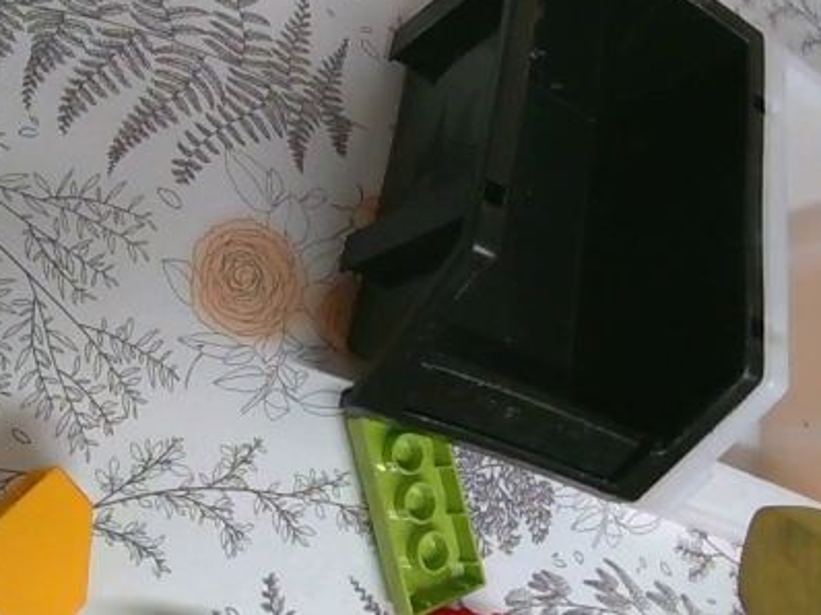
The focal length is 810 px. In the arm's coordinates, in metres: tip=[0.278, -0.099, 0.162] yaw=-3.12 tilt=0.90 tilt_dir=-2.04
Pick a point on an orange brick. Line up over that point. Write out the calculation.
Orange brick: at (27, 554)
Spot straight below the gripper: (87, 534)
Gap right in the image ≈ -0.013 m
Gap up in the image ≈ -0.004 m
Image right, in the arm's axes = (cos(yaw), sin(yaw)) = (cos(-3.12), sin(-3.12)) = (-1.000, -0.022)
Image up, in the arm's axes = (-sin(yaw), cos(yaw)) = (0.022, -1.000)
Move = gap right · image right + gap up · image up = -0.013 · (-1.000, -0.022) + (-0.004) · (0.022, -1.000) = (0.013, 0.004) m
Target = tip + move = (0.278, -0.099) + (0.013, 0.004) = (0.291, -0.095) m
Distance to move = √(0.013² + 0.004²) = 0.014 m
Already lined up (within 0.02 m)? 0.014 < 0.02, so yes
